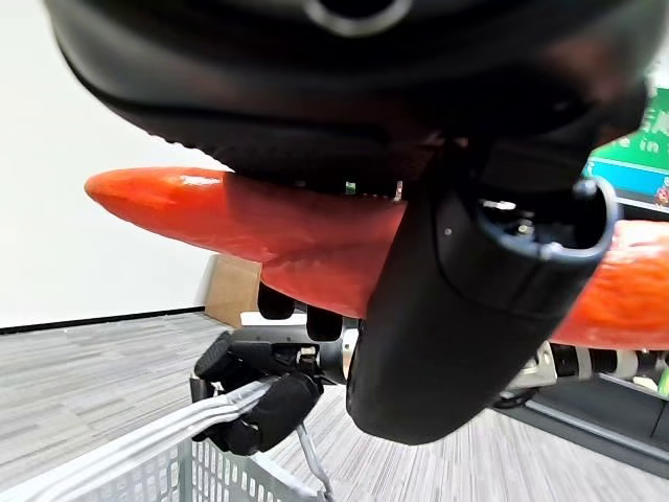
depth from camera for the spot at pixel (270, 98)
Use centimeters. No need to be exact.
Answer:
approximately 5 cm
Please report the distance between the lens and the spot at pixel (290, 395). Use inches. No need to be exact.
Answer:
approximately 11 in
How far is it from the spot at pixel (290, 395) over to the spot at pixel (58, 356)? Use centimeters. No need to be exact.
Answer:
approximately 173 cm
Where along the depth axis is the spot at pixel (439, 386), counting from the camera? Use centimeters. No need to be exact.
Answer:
approximately 8 cm
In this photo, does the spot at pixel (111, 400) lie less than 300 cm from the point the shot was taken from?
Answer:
yes
